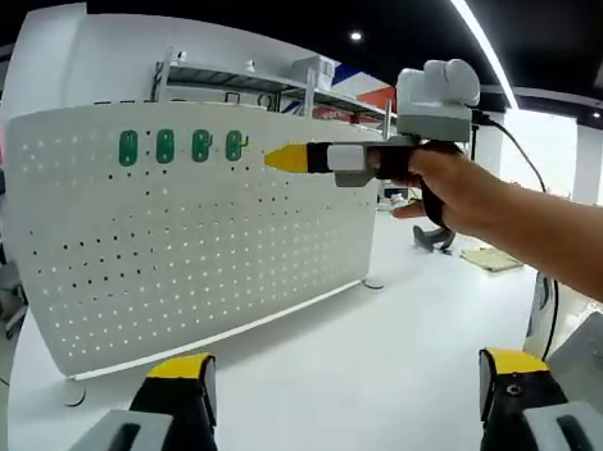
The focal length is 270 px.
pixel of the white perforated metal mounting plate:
column 182, row 249
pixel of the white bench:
column 349, row 415
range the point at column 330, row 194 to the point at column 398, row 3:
3.090 m.
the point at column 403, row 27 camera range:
2.705 m.
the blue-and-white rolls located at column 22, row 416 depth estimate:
No blue-and-white rolls in view.
